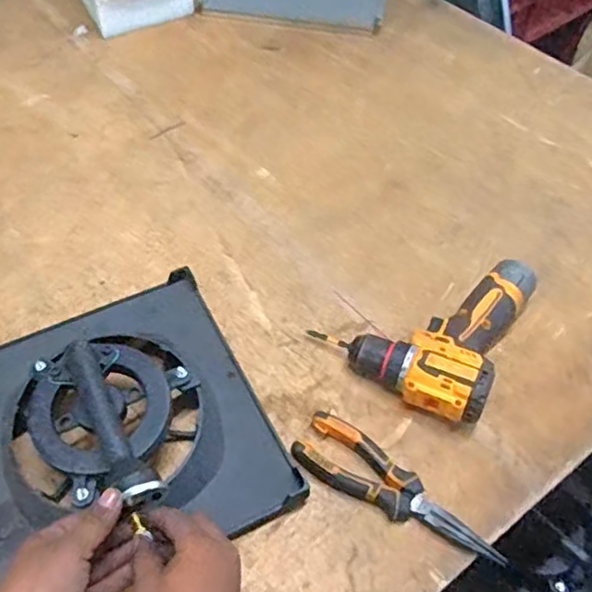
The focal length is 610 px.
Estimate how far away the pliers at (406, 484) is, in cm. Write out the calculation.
Opposite edges: (310, 424), (507, 565)
Real span across the view ≈ 23.4 cm
Span in the image = sqrt((507 - 310)^2 + (565 - 424)^2) = 242 px
Distance = focal length * real span / span in the image = 610 * 23.4 / 242 = 59.0 cm
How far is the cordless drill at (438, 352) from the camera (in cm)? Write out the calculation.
Opposite edges: (321, 341), (528, 266)
Real span across the view ≈ 24.5 cm
Span in the image = sqrt((528 - 321)^2 + (341 - 266)^2) = 220 px
Distance = focal length * real span / span in the image = 610 * 24.5 / 220 = 67.9 cm
